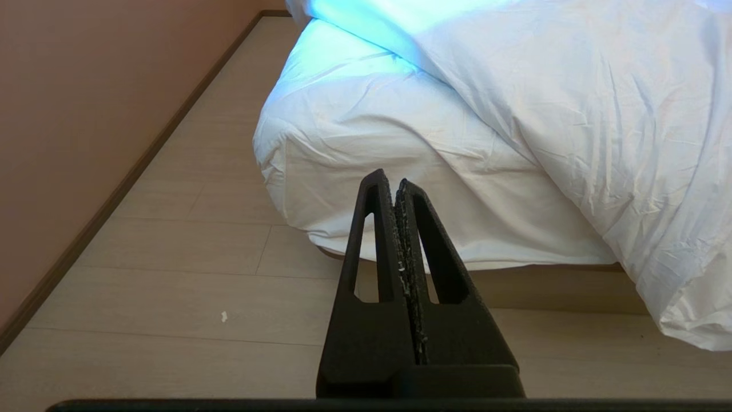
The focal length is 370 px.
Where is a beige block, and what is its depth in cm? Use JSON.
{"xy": [135, 244], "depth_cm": 111.0}
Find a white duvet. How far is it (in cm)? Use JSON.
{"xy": [593, 78], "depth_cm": 53.6}
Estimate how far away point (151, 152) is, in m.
1.382
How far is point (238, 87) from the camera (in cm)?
176.7
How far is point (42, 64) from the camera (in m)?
0.952
